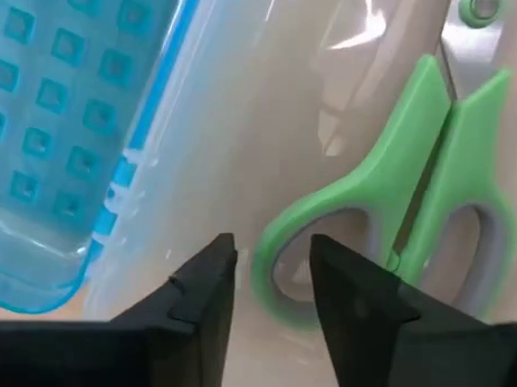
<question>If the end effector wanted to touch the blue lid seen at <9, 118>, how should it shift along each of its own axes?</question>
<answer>left by 9.1 centimetres; up by 3.6 centimetres; forward by 2.6 centimetres</answer>
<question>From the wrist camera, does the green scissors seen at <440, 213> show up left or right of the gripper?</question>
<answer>right</answer>
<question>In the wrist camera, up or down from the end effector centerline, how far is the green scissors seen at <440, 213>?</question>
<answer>up by 1.3 centimetres</answer>
